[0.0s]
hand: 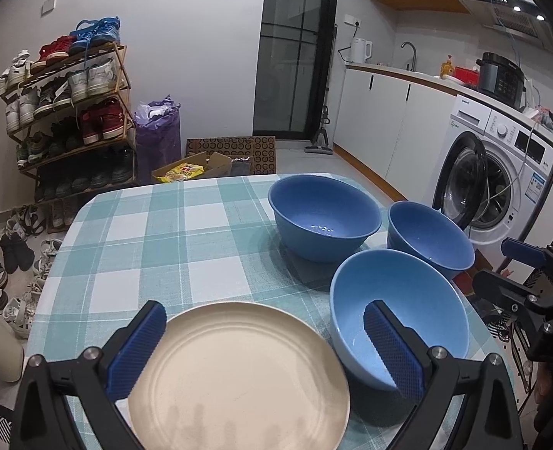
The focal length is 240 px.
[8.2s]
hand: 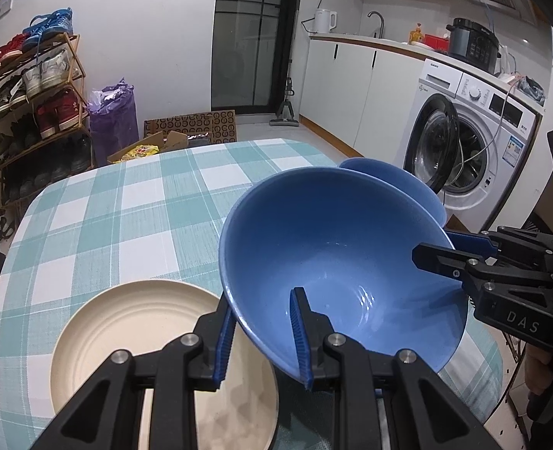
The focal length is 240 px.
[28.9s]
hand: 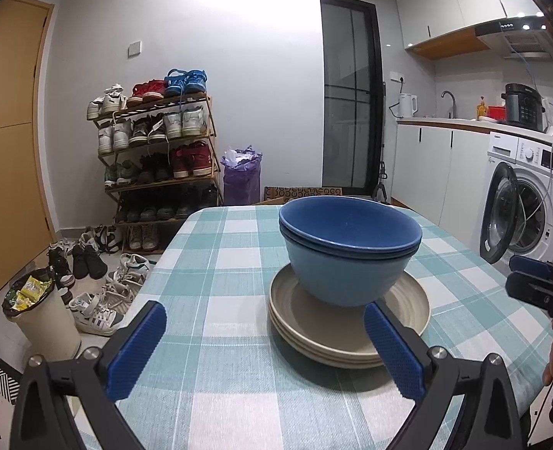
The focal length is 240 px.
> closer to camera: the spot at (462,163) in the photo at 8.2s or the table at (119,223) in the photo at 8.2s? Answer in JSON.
{"answer": "table at (119,223) in the photo at 8.2s"}
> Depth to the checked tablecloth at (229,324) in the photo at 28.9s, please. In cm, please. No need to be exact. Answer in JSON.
{"answer_cm": 26}
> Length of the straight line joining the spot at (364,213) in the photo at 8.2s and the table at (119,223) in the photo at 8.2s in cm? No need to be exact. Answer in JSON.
{"answer_cm": 32}
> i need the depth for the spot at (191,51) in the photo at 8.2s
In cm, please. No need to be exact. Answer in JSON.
{"answer_cm": 87}
